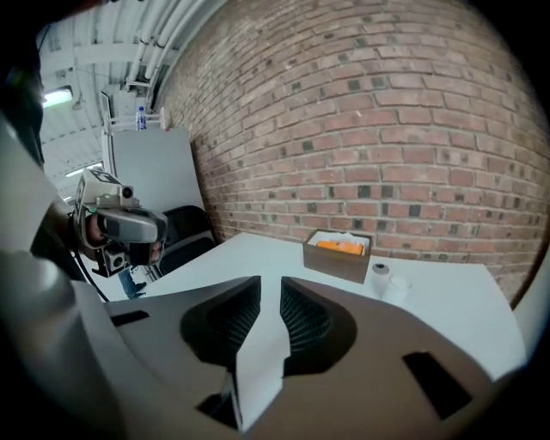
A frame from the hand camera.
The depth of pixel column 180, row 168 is 72.5 cm.
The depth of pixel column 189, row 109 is 75.9 cm.
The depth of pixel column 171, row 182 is 68.1 cm.
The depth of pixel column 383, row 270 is 32.6 cm.
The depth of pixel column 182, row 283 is 42.1 cm.
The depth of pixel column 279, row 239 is 67.4 cm.
